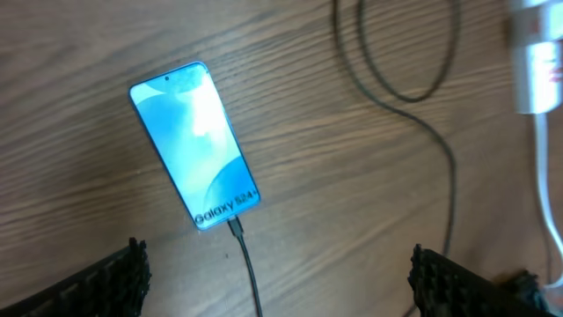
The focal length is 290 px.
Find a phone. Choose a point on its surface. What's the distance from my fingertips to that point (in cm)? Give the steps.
Where the fingertips would meet: pixel (279, 260), depth ≈ 9.5 cm
Phone: pixel (174, 99), depth ≈ 26.9 cm
Ahead = object depth - fingertip depth = 26.9 - 9.5 = 17.4 cm
Right of the fingertips ≈ -10.1 cm
Down from the fingertips ≈ -8.9 cm
Total distance = √(ahead² + right² + down²) = √(17.4² + (-10.1)² + (-8.9)²) = 22.0 cm
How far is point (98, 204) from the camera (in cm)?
26.9
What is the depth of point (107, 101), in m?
0.259
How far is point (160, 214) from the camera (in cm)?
28.9
